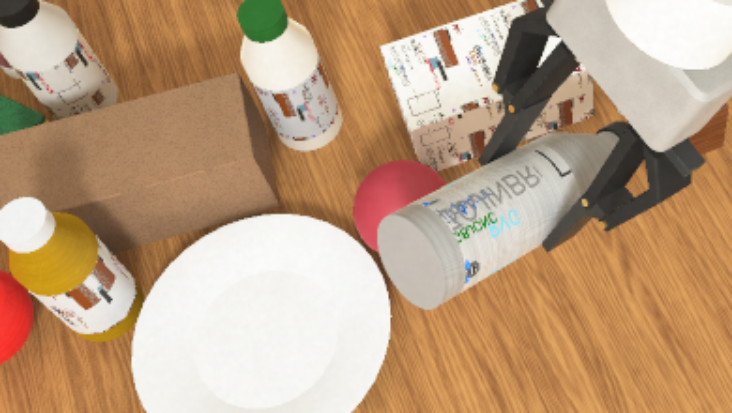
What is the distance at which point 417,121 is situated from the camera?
0.765 meters

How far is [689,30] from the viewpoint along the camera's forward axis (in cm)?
46.7

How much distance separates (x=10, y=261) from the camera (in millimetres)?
730

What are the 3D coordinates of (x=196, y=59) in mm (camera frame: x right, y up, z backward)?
(-130, 116, -906)

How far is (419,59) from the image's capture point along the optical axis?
2.586 feet

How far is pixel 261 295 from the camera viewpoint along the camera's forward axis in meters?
0.795

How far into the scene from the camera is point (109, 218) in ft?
2.613

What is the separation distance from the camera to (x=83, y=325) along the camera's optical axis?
781 mm

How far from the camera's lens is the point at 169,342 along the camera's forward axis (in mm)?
785

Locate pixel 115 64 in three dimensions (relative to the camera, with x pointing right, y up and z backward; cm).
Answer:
(-19.2, 11.2, -91.8)

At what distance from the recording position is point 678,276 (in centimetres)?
74.4
